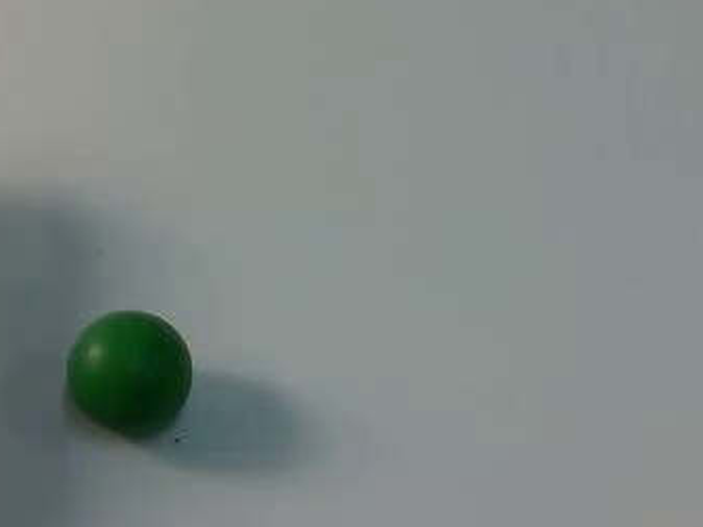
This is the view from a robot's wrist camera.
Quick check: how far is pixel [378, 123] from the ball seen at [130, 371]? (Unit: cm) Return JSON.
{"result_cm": 19.7}
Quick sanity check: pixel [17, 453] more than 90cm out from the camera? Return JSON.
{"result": false}
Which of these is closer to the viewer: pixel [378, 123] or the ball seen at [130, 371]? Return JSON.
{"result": "ball seen at [130, 371]"}
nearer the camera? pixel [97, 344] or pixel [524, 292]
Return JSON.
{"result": "pixel [97, 344]"}
